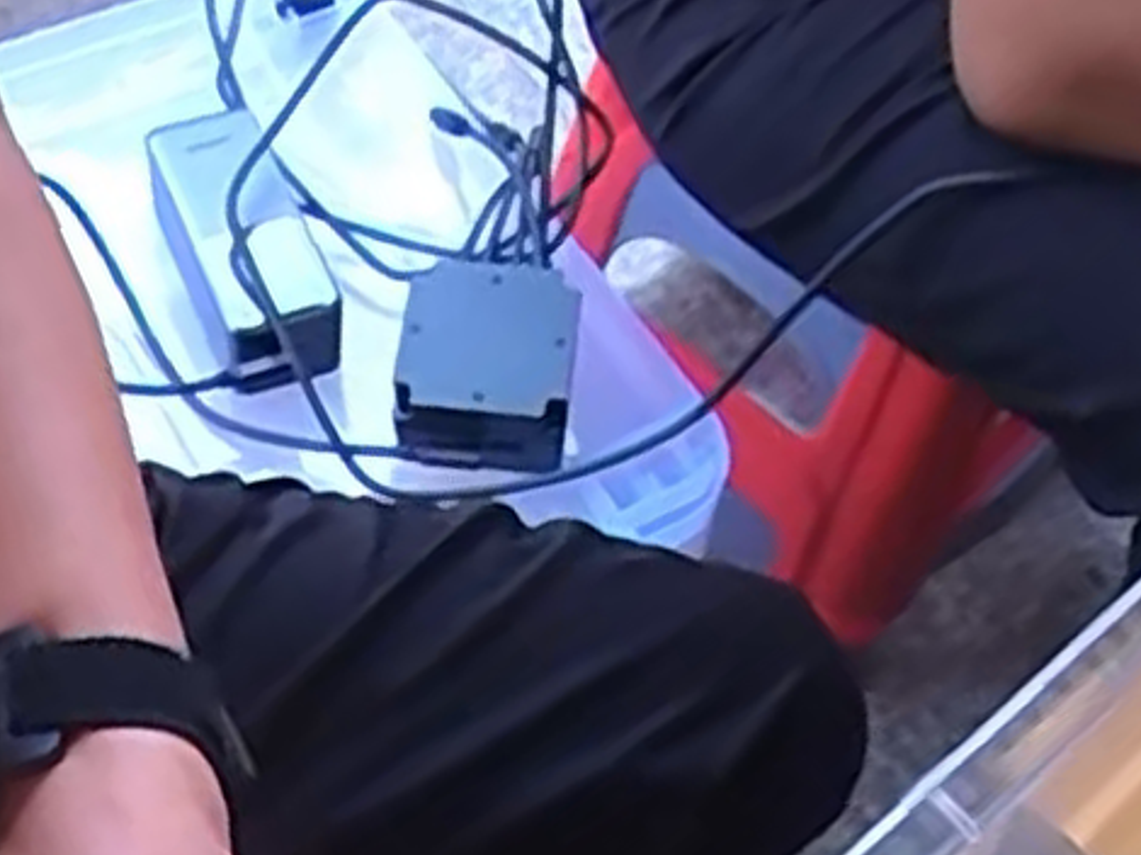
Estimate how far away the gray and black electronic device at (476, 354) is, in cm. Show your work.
Edges: (487, 261), (487, 468)
Physical span ≈ 8.9 cm
Apparent span = 468 − 261 = 207 px
Focal length ≈ 1570 px
Depth = focal length × physical span / apparent span = 1570 × 8.9 / 207 = 67.5 cm
